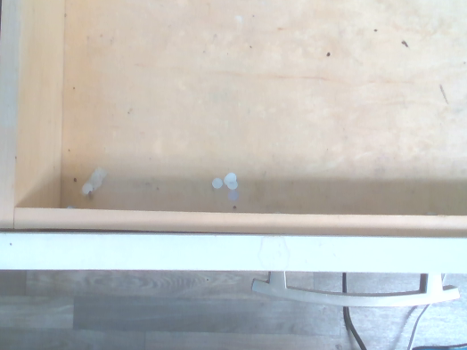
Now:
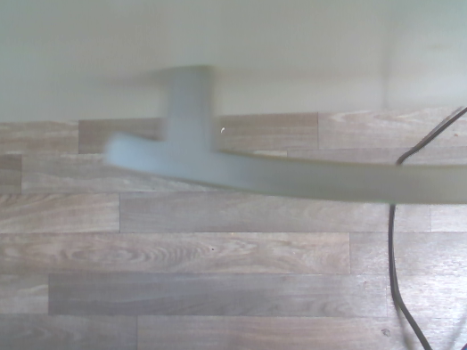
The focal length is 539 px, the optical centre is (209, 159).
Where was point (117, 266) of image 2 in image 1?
[130, 291]
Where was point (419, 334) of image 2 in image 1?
[363, 349]
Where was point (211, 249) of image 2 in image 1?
[206, 280]
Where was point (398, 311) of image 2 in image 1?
[348, 331]
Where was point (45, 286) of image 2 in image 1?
[71, 306]
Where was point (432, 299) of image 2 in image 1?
[374, 322]
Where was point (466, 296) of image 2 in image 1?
[399, 320]
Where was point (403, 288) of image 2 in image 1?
[352, 313]
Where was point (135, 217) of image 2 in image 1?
hidden
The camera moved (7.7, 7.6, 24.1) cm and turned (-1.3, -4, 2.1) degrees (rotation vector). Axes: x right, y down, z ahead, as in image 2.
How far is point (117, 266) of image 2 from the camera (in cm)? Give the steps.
In image 1: (130, 291)
Lens distortion: small
With the camera's turn undone = (130, 291) rotated by (1.3, 4, -2.1) degrees = (173, 279)
Disparity in x = 173 - 117 = 56 px
Pixels from centre = 173 - 209 = -36 px
Depth = (focal length * move right - pixels from centre * move ahead) / disparity = (539 * 7.7 - (-36) * 24.1) / 56 = (4150.3 - (-867.6)) / 56 = 5017.9 / 56 = 89.6 cm
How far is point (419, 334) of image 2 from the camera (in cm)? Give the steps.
In image 1: (363, 349)
Lens distortion: small
With the camera's turn undone = (363, 349) rotated by (1.3, 4, -2.1) degrees = (410, 333)
Disparity in x = 410 - 419 = -9 px, too small to triangulate
Depth ≈ 82.8 cm
